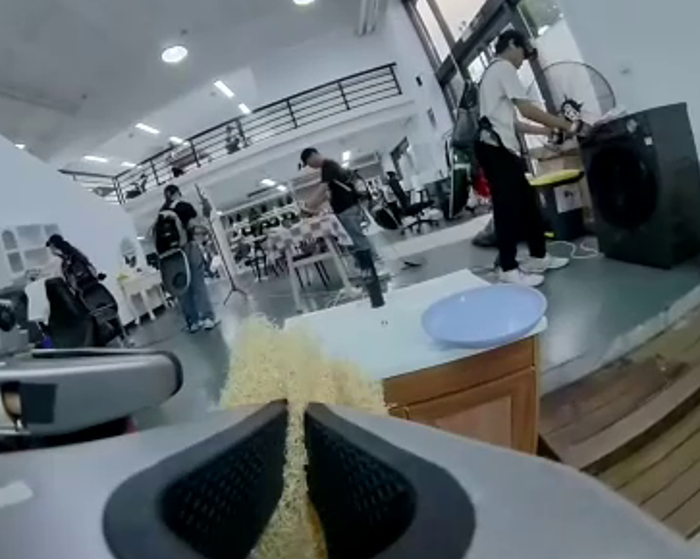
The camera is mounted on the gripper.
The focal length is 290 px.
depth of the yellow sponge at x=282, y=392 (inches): 4
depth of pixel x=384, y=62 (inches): 205
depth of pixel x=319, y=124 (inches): 210
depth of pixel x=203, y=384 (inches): 70
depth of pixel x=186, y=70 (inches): 169
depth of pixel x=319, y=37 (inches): 191
